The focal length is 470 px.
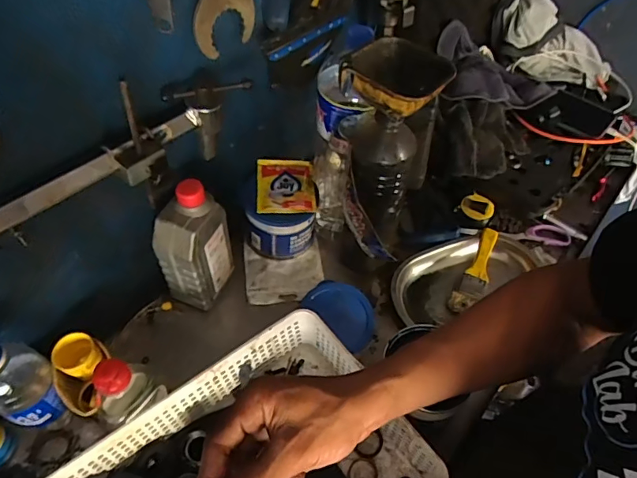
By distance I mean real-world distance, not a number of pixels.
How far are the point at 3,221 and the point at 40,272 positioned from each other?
0.298 feet

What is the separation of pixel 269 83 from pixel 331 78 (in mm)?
81

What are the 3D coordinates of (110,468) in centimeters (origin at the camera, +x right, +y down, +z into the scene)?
(-21.1, 23.4, 48.4)

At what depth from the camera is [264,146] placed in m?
0.665

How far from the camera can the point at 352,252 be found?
704 mm

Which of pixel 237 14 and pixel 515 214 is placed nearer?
pixel 237 14

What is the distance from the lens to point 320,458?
12.79 inches

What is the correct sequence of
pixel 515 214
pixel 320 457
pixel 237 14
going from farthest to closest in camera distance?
pixel 515 214 → pixel 237 14 → pixel 320 457

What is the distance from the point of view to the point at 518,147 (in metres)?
0.746

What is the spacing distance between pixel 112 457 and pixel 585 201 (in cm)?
78.5

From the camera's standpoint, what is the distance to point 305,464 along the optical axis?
320mm

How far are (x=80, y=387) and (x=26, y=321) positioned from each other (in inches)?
3.48

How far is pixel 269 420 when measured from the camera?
0.334 m

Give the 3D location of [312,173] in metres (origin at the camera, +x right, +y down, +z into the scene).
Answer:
(-0.006, -0.097, 0.689)

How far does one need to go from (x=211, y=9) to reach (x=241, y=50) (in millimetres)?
61

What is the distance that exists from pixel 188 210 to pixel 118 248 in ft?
0.330

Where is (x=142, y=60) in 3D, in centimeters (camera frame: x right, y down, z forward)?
(-16.3, -16.6, 45.0)

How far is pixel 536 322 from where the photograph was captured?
393 mm

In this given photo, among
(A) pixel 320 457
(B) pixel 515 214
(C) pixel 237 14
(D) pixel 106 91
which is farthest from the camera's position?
(B) pixel 515 214

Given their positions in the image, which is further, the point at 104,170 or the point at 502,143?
the point at 502,143

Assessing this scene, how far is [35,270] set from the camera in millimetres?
467

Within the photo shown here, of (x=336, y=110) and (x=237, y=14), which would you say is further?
(x=336, y=110)

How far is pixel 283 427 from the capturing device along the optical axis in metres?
0.324
